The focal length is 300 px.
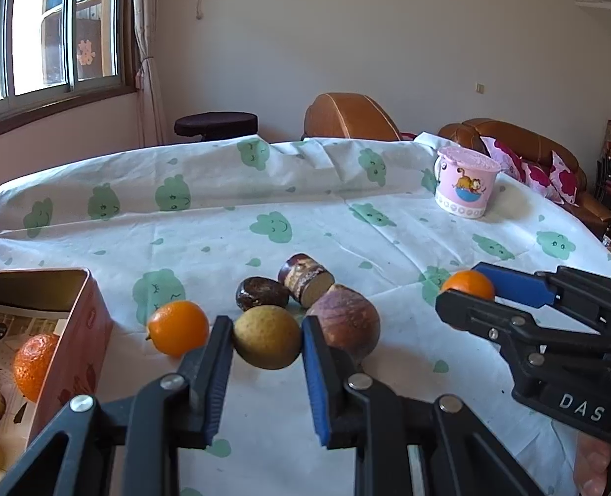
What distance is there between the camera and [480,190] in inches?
14.91

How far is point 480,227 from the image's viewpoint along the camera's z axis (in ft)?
1.27

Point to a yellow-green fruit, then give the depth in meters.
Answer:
[266,337], 0.105 meters

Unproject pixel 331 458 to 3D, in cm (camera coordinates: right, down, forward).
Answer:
(1.7, 10.9, 13.0)

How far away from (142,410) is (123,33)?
2.46m

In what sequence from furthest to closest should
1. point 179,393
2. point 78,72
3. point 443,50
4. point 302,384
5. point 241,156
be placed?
point 443,50
point 78,72
point 241,156
point 302,384
point 179,393

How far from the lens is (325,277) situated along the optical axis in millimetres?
221

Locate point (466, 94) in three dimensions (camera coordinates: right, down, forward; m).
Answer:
(1.560, -1.410, 2.278)

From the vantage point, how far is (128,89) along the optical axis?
169.0 centimetres

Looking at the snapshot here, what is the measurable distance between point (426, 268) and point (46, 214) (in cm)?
44.8

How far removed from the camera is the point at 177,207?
343mm

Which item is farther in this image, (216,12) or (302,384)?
(216,12)

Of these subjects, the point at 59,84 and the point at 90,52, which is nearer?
the point at 59,84

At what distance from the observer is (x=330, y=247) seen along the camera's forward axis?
0.30 m

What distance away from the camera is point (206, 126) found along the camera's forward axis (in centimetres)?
180.2

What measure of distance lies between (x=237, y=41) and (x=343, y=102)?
1.31 meters

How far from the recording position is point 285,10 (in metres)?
1.85

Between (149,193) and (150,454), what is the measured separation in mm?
342
